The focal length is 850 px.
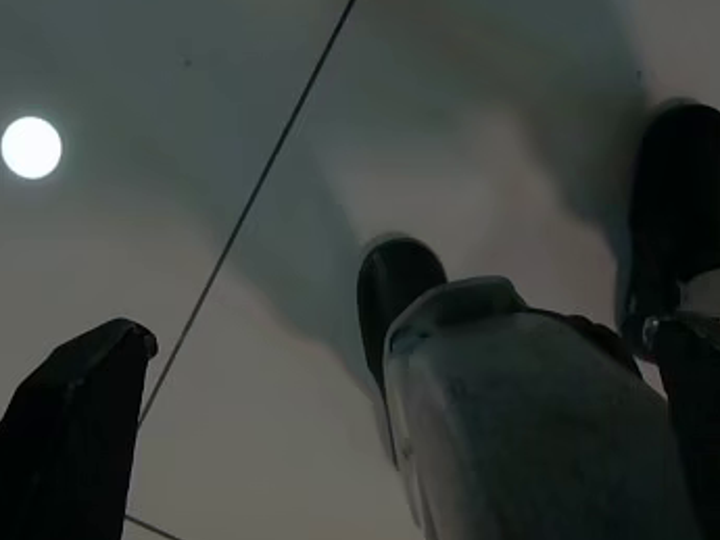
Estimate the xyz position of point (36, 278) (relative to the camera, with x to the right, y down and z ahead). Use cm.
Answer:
(-24.3, 0.6, 62.5)

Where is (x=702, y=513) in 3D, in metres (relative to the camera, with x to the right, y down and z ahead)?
(0.040, 0.029, 0.101)

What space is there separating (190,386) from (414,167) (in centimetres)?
24.0

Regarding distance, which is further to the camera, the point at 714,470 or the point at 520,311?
the point at 520,311

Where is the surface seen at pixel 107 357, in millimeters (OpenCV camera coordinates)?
(-29, 10, 97)

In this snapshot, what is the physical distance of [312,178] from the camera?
2.063 ft

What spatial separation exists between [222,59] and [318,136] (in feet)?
0.296

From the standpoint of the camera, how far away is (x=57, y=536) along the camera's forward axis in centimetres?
7.9

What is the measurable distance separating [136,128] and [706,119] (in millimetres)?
422

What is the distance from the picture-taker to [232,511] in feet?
2.210

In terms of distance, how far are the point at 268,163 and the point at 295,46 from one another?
0.288 feet

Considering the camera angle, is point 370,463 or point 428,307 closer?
point 428,307

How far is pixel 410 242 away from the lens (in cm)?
64.2

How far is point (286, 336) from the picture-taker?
650mm

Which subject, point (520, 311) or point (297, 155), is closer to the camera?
point (520, 311)

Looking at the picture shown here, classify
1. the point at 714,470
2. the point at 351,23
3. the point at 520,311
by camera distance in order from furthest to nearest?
the point at 351,23 > the point at 520,311 > the point at 714,470

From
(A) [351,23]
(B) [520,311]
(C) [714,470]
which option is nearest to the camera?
(C) [714,470]

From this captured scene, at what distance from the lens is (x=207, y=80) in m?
0.608

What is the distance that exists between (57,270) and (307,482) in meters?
0.257

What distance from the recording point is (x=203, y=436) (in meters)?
0.658

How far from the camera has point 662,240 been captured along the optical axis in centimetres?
63.1

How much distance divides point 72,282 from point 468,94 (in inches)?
13.00

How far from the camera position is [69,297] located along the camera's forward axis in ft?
2.065
